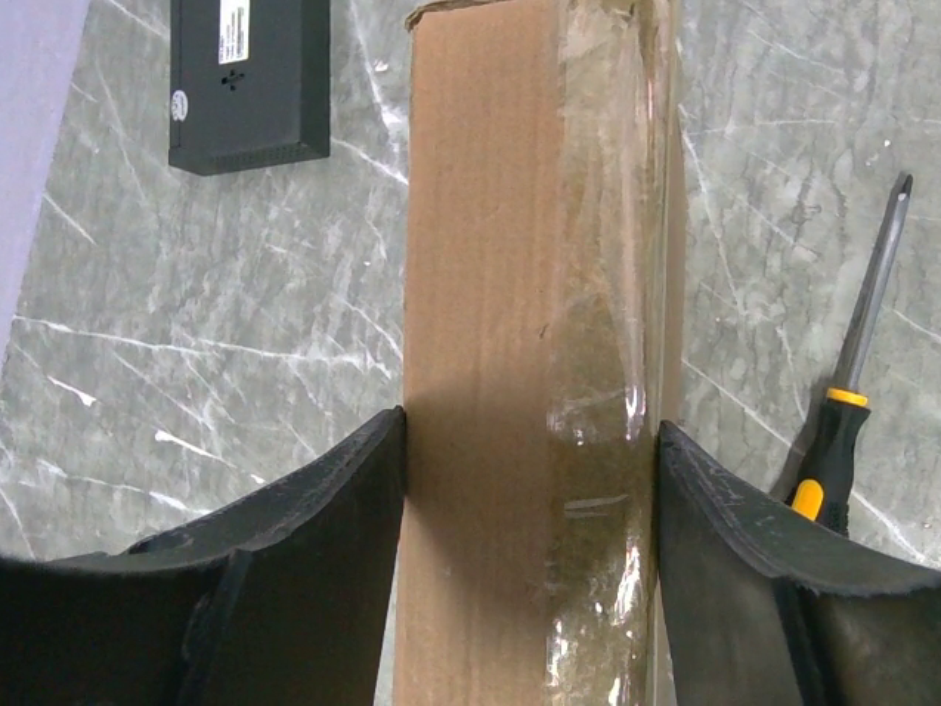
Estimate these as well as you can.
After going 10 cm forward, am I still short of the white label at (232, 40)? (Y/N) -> Y
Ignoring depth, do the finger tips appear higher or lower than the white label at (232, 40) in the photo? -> lower
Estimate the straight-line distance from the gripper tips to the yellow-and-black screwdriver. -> about 17.4 cm
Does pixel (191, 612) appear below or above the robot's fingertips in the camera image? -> below
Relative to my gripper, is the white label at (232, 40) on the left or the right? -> left
